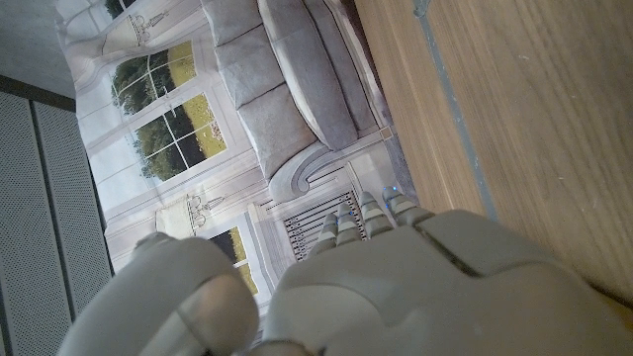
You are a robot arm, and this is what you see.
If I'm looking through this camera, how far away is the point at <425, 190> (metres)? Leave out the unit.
0.440
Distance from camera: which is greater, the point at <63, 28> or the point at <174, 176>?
point at <63, 28>
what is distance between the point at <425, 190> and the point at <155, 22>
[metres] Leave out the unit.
0.881
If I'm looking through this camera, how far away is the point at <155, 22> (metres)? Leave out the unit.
0.674
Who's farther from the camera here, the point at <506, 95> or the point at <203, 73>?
point at <203, 73>
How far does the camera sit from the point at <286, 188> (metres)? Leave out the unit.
0.563
